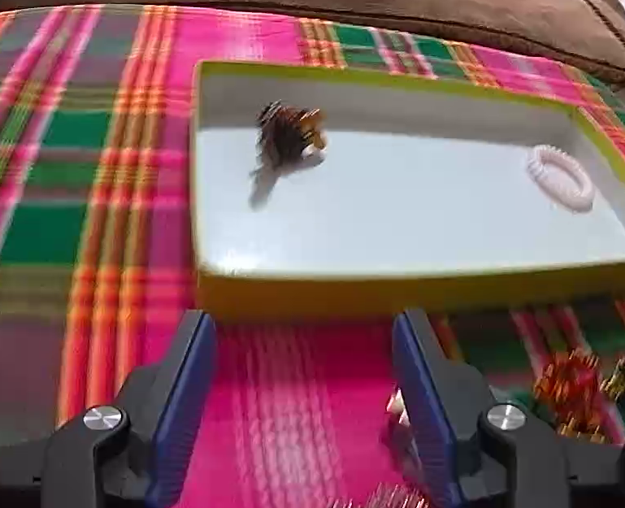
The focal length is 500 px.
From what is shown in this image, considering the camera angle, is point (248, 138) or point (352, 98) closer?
point (248, 138)

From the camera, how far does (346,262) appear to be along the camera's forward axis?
0.748ft

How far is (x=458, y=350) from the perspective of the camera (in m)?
0.209

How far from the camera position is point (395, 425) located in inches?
7.09

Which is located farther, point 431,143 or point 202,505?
point 431,143

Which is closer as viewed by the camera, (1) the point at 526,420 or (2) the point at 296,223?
(1) the point at 526,420

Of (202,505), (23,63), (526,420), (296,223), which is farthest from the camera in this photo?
(23,63)

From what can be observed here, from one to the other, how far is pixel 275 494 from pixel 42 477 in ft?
0.351

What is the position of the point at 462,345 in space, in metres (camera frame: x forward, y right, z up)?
(0.211, 0.066, -0.041)

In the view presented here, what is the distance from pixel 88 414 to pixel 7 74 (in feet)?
0.903

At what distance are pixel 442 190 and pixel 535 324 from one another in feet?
0.308

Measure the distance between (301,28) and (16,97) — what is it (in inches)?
9.21

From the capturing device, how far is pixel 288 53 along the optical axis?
34.8 centimetres

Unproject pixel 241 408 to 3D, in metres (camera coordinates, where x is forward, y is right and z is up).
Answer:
(0.173, -0.025, -0.056)

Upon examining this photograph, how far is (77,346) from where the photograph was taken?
0.564 ft

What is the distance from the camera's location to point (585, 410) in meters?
0.192

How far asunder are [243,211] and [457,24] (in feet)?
2.127

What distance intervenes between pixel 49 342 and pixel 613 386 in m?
0.248

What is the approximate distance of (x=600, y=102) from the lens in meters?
0.433

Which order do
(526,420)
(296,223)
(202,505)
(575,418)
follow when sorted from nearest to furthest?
(526,420) < (202,505) < (575,418) < (296,223)

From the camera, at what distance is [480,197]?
0.280 m

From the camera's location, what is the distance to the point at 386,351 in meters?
0.202

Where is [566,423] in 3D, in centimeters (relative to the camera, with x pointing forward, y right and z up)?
(18.7, 10.8, -7.6)
